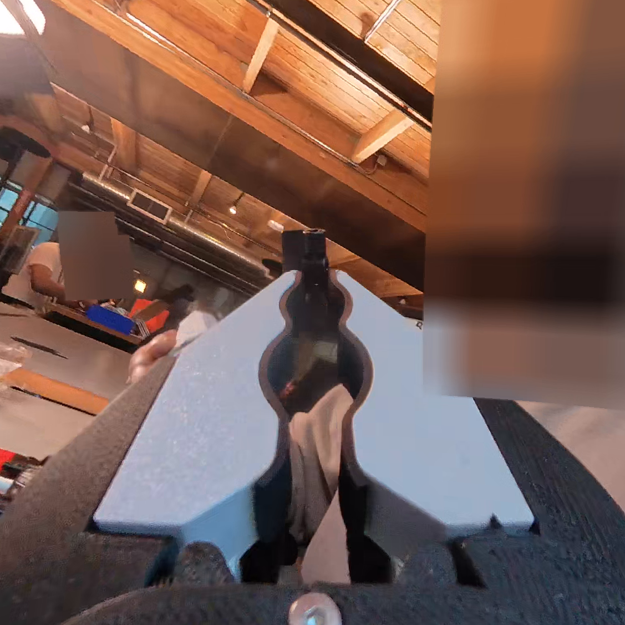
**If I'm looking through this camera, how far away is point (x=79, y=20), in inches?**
Roughly 153.9 in.

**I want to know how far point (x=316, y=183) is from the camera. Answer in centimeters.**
Roughly 462.2 cm.

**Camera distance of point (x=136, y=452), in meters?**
The depth is 0.075 m.

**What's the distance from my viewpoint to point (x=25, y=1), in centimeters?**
53.0 cm from the camera.

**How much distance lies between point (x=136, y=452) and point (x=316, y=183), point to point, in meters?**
Just about 4.741 m.

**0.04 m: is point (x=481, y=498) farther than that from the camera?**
Yes

